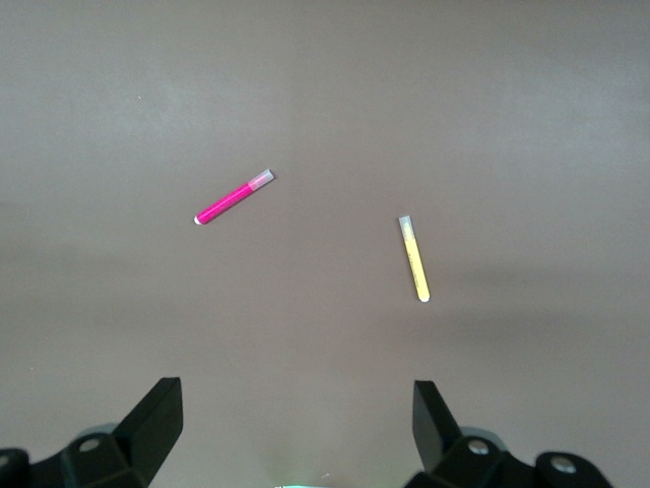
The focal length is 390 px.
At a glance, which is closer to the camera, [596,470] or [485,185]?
[596,470]

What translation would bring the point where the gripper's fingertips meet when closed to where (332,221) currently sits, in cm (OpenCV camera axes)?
(1.8, -9.6, 42.2)

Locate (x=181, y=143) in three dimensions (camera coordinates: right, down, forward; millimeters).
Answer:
(-213, -148, 569)

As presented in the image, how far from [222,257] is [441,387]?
0.40 m

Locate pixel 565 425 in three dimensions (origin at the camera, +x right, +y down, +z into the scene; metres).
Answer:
(0.389, 0.295, 0.638)

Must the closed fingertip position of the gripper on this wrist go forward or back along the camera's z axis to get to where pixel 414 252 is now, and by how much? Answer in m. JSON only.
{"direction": "forward", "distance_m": 0.425}

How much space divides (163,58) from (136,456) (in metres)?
0.57

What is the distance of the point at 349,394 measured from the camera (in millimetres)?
635

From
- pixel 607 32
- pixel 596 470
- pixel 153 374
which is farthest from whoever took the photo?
pixel 153 374

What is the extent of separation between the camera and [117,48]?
0.55 meters

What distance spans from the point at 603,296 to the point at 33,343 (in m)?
0.90

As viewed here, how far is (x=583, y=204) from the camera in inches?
22.55

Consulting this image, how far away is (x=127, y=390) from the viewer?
2.099ft

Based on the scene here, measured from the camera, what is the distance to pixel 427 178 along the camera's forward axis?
571 mm

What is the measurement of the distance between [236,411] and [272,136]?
44.2 centimetres

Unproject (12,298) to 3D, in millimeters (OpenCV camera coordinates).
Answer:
(-497, 83, 614)

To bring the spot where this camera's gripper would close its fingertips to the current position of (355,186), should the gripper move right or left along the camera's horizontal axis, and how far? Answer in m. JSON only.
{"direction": "right", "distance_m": 0.052}

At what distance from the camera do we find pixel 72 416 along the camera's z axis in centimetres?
65.0

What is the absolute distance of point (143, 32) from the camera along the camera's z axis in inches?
21.35

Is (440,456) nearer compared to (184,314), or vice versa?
(440,456)

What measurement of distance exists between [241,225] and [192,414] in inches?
12.91

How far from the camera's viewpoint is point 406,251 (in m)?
0.59

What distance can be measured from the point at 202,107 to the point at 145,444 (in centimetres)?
52.5

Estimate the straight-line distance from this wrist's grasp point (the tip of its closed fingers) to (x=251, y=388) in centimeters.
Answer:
51.6

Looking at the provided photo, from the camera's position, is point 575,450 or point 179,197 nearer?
point 179,197

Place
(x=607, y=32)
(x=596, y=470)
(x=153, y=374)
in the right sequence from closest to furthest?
1. (x=596, y=470)
2. (x=607, y=32)
3. (x=153, y=374)

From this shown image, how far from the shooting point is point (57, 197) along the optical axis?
586 mm
